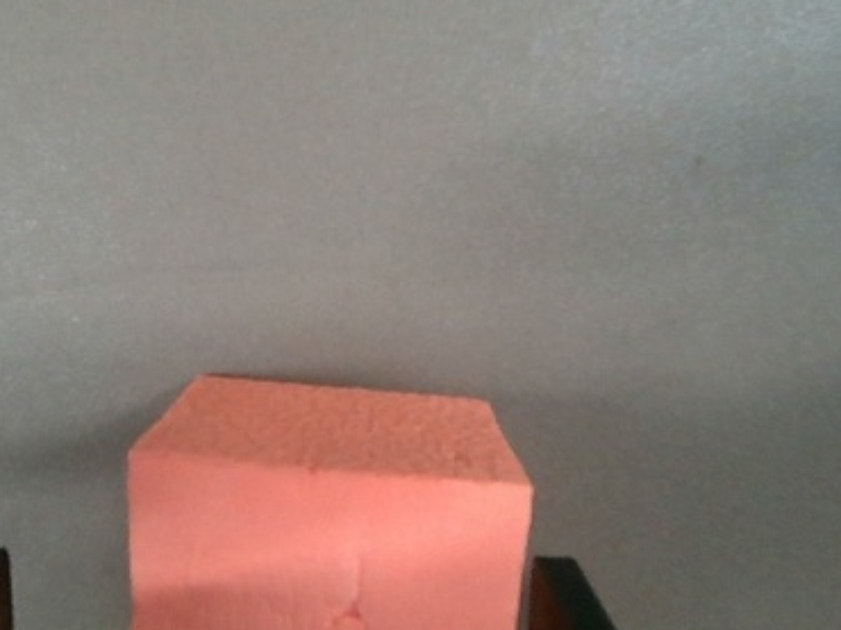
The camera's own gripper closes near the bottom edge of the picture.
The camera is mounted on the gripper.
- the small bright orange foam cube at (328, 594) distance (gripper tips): 0.04 metres.
